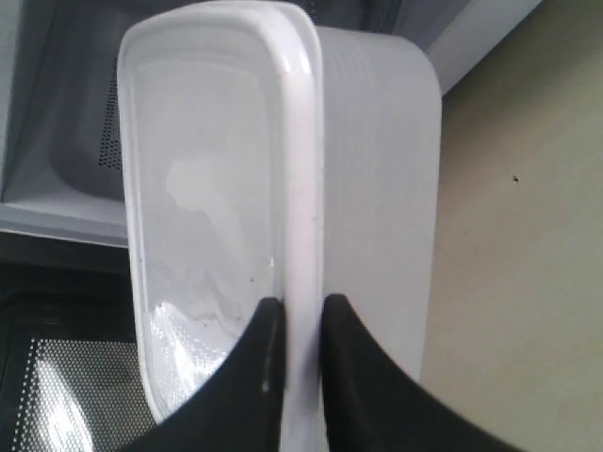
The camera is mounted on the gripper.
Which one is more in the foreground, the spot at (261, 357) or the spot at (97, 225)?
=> spot at (261, 357)
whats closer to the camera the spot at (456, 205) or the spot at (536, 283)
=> spot at (536, 283)
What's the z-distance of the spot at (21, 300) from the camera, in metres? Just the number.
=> 0.296
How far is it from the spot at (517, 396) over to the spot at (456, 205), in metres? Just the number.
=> 0.109
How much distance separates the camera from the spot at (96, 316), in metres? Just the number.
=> 0.316
